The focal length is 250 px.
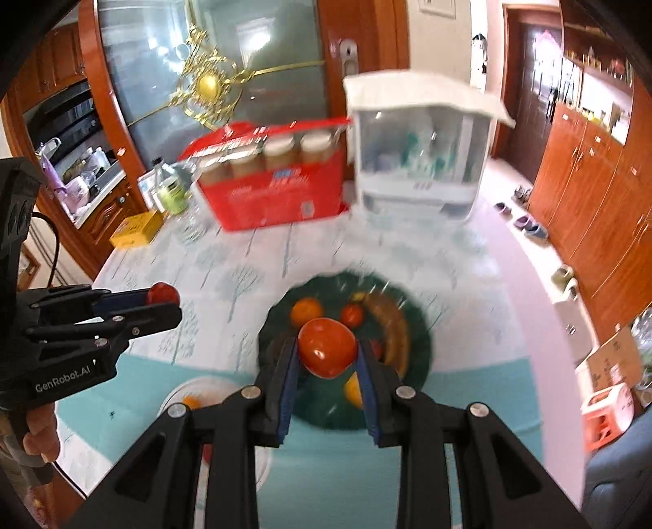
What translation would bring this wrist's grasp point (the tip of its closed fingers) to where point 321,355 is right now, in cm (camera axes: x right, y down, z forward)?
(-0.3, -0.4, -2.4)

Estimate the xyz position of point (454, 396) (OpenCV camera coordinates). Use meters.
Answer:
(0.174, 0.159, 0.280)

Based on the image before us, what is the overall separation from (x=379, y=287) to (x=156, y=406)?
0.420 m

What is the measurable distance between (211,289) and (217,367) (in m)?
0.161

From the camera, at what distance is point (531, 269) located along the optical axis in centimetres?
39.0

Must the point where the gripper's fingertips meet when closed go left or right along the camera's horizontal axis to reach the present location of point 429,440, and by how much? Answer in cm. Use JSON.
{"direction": "right", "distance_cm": 2.7}

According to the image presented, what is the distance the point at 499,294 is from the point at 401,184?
26.9 cm

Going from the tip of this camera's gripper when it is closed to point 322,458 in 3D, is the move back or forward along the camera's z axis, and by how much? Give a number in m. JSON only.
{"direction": "forward", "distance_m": 0.124}

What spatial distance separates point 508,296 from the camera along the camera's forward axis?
36.3 cm

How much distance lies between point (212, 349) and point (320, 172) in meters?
0.364

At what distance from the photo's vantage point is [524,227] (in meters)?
1.454

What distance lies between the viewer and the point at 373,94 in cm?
31.1

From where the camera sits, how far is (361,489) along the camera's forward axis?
0.222 meters

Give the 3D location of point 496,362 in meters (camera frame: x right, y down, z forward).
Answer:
(0.254, 0.124, 0.297)

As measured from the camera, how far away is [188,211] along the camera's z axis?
1.882ft

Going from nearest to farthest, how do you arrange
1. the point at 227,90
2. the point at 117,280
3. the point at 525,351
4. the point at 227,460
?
the point at 227,460, the point at 525,351, the point at 227,90, the point at 117,280

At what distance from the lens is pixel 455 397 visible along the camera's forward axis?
279 mm

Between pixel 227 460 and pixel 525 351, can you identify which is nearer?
pixel 227 460

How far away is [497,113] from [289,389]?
479 mm

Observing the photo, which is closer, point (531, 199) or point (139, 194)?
point (139, 194)

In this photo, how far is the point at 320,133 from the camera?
0.396 m

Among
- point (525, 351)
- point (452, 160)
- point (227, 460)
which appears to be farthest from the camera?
point (452, 160)

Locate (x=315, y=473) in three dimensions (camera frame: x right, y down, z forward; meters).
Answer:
(-0.015, 0.241, 0.241)

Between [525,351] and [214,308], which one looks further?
[214,308]

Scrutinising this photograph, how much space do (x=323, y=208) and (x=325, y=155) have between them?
124 mm

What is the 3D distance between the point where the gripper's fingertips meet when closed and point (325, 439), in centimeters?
21.8

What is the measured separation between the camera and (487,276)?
0.394 metres
